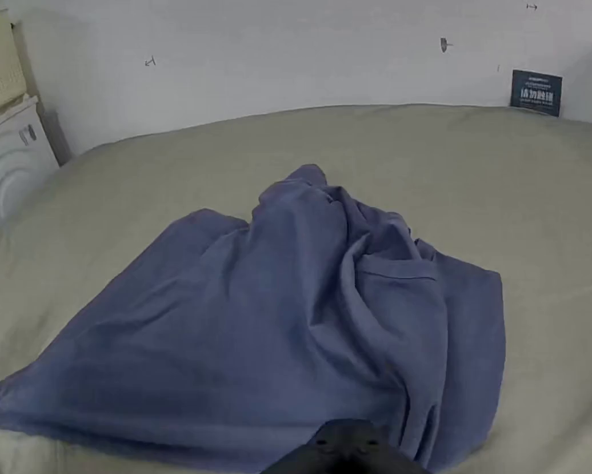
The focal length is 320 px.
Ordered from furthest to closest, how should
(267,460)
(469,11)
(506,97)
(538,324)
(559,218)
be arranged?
(506,97) → (469,11) → (559,218) → (538,324) → (267,460)

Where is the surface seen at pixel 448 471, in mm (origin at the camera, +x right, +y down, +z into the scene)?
(94, 151, 154)

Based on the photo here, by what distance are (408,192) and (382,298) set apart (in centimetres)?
23.7

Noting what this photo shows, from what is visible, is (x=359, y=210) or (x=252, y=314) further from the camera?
(x=359, y=210)

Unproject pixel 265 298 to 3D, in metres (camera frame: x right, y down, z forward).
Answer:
(-0.029, 0.056, 0.296)

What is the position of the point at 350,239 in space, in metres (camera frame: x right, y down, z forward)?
(0.054, 0.002, 0.318)

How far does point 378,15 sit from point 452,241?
79.2 centimetres

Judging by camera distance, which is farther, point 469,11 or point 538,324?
point 469,11

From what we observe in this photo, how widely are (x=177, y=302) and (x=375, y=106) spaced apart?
30.35 inches

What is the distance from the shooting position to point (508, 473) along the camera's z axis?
14.1cm

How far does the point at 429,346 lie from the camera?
0.20 m

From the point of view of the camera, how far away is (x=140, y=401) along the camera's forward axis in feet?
0.75

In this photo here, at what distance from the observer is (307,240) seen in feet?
1.03

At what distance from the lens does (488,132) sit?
1.936 ft

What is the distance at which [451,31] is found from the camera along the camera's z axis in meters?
0.75

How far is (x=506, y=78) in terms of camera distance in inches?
30.47

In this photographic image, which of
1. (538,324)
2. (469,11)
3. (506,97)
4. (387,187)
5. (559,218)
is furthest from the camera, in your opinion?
(506,97)

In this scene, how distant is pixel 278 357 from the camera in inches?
9.52

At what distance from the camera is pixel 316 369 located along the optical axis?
0.721 ft

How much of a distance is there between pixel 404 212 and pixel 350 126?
1.291ft

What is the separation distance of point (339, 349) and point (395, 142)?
0.49 meters

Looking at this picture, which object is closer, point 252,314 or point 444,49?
point 252,314

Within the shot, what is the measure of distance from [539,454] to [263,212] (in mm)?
347
